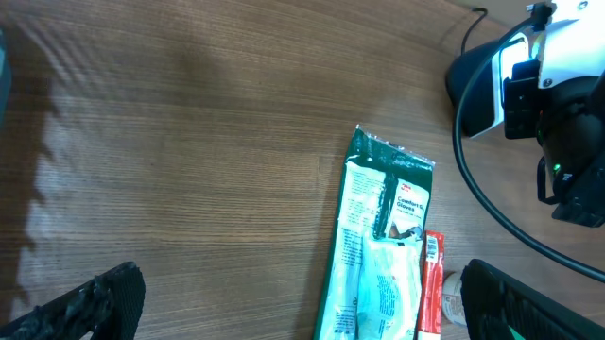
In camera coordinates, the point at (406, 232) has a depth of 36.9 centimeters.
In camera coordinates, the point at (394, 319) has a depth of 30.3 centimeters.
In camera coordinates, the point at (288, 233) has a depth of 32.5 centimeters.
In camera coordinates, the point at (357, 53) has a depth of 40.0 centimeters.
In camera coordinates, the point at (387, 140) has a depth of 39.7 centimeters.
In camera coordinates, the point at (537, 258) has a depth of 48.9 centimeters.
